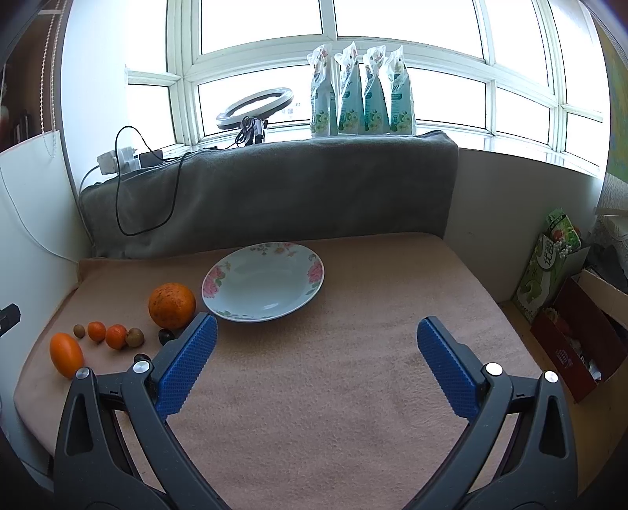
Q: Which of point (145, 109) and the plate at (263, 282) is at the greater distance from the camera?
A: point (145, 109)
Q: how much farther is point (493, 239) compared to point (188, 180)
Measure in mm. No need to be exact.
A: approx. 94 millimeters
Q: Check: point (468, 122) nearer than 530 millimeters to camera? True or false?
A: false
Q: Need depth of point (169, 234) from the camera. Measure in mm. No need to be exact.
A: approx. 401 millimeters
Q: If I drew a straight line from point (493, 239) to the plate at (263, 282), how long would it be, in mm? No need to be exact.
A: approx. 518 millimeters
Q: What is the distance between the camera and point (296, 427), in mm? No need to be exact.
A: approx. 176 millimeters
